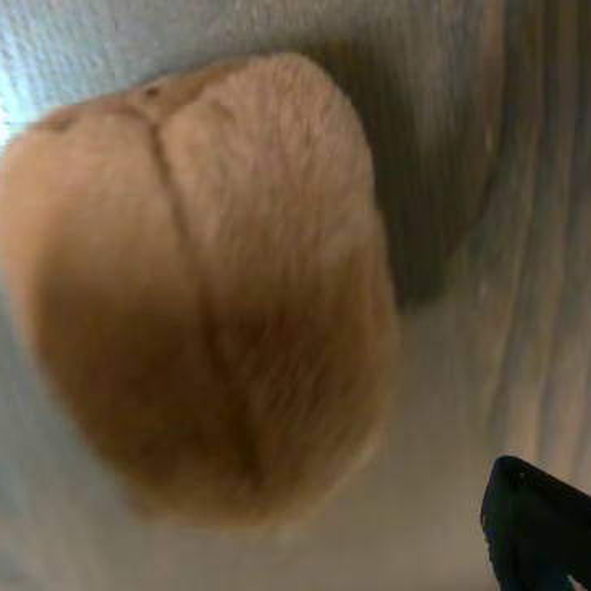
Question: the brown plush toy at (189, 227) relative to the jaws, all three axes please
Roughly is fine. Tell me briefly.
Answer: 0.00m left, 0.05m up and 0.00m forward to get there.

